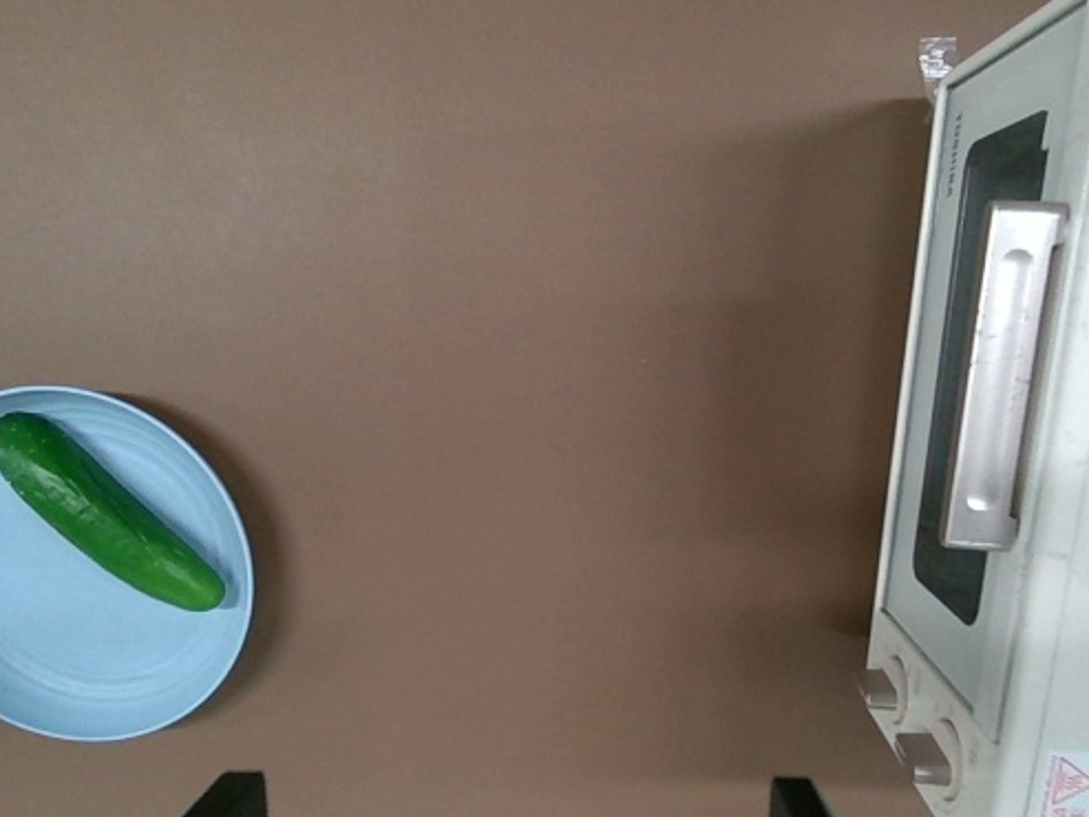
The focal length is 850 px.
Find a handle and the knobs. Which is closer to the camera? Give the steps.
Handle: pixel (1001, 372), depth ≈ 31.9 cm
Knobs: pixel (924, 754), depth ≈ 39.3 cm
Compare the depths: 31.9 < 39.3
Closer to the camera: handle
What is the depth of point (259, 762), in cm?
56.5
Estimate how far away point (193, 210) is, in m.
0.492
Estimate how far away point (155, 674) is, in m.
0.542
